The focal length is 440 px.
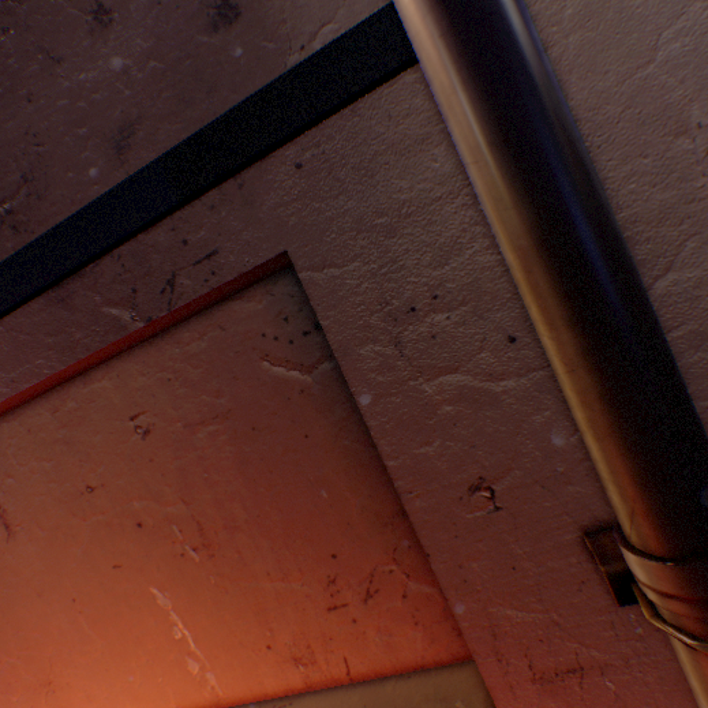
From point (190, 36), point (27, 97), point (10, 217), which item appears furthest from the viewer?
point (10, 217)

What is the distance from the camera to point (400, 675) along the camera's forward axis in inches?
69.1

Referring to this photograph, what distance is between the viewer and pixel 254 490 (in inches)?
69.5

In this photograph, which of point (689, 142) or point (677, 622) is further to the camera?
point (689, 142)

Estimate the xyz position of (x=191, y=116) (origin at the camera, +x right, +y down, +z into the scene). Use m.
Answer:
(-0.48, -0.70, 1.27)

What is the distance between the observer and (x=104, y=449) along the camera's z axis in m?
1.88

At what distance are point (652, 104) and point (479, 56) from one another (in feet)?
1.82

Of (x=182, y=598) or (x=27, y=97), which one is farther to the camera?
(x=182, y=598)

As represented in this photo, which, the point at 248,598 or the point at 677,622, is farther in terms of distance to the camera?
the point at 248,598

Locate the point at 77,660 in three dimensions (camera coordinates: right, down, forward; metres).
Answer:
(-1.39, 1.53, 2.13)

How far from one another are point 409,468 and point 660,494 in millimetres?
629

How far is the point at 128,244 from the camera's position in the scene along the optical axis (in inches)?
54.2

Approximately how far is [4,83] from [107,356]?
963mm

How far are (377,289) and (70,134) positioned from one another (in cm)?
111

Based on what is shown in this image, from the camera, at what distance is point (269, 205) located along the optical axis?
1.27 meters

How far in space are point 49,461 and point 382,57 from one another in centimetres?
211

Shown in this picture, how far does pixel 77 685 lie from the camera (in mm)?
2158

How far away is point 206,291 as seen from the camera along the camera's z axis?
1352mm

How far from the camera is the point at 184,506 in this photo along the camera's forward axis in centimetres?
185

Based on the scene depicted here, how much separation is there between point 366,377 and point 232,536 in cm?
103

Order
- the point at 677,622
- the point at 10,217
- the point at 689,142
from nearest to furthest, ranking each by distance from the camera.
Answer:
1. the point at 677,622
2. the point at 689,142
3. the point at 10,217

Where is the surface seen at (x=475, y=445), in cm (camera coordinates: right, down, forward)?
(35, 26, 127)

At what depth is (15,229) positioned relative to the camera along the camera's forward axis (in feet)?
4.76
